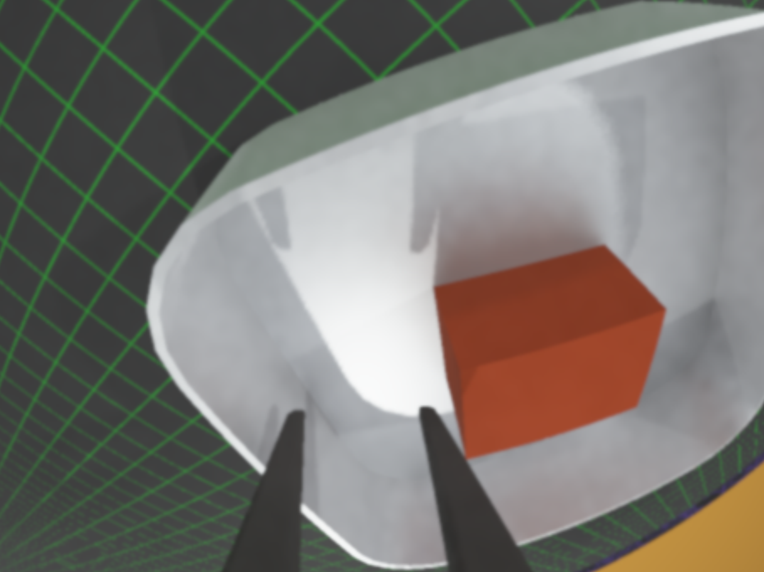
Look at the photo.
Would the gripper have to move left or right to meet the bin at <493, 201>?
right

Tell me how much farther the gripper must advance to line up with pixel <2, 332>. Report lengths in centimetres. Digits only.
4.0

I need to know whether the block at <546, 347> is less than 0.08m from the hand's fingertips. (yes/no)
Yes.

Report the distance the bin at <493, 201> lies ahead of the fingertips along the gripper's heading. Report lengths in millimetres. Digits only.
30

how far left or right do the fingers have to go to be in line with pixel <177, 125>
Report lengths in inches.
2.2 left

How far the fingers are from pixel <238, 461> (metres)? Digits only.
0.111

